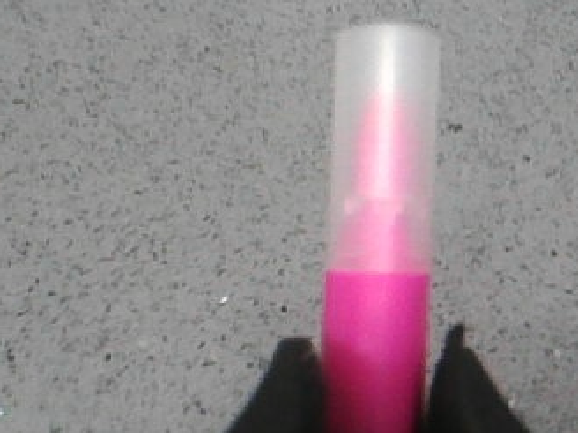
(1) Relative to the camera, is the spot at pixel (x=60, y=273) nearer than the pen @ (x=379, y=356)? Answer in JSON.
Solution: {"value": false}
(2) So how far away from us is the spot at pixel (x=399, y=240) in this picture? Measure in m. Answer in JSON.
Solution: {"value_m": 0.107}
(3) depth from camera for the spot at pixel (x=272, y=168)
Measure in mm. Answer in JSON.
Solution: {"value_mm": 319}
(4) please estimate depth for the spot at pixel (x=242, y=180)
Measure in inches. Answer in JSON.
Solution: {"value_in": 12.5}
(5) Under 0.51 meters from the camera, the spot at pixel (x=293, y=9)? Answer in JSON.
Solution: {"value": true}
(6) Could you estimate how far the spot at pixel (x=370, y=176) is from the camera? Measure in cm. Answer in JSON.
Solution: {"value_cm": 10.9}
